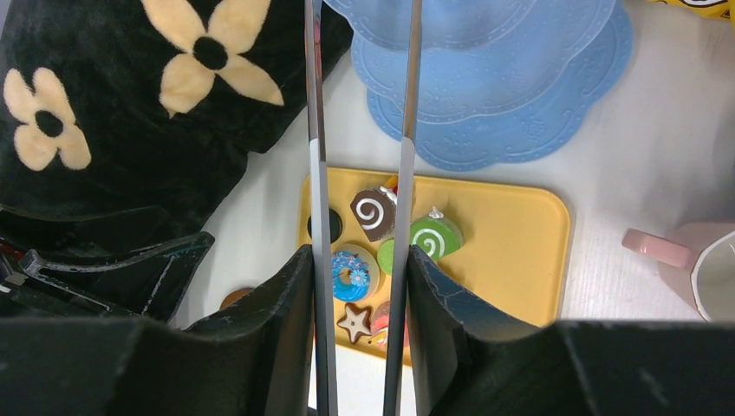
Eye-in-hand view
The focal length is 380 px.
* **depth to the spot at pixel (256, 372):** 6.5 centimeters.
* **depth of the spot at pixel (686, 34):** 32.9 centimeters.
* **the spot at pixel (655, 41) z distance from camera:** 33.7 centimeters.
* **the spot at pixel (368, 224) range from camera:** 41.9 centimeters.
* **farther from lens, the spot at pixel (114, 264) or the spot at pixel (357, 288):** The spot at pixel (357, 288).
